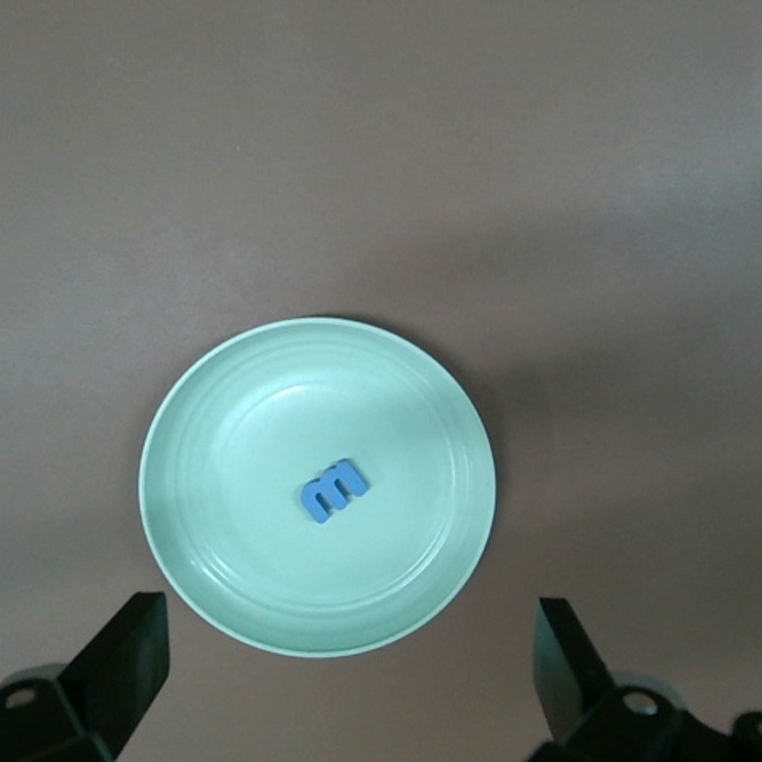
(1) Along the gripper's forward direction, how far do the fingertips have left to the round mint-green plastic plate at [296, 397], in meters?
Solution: Along the gripper's pointing direction, the round mint-green plastic plate at [296, 397] lies ahead of the fingertips by 0.199 m.
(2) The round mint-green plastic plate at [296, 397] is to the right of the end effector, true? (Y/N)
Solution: N
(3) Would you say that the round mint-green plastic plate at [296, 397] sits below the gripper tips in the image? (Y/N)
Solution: N.
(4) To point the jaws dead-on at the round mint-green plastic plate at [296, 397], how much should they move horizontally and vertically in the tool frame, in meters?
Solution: To center the round mint-green plastic plate at [296, 397] on the tool axis, the gripper moves 0.045 m to the left and 0.042 m up.
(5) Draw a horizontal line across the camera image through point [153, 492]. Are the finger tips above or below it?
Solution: In the camera image, the finger tips are below point [153, 492].
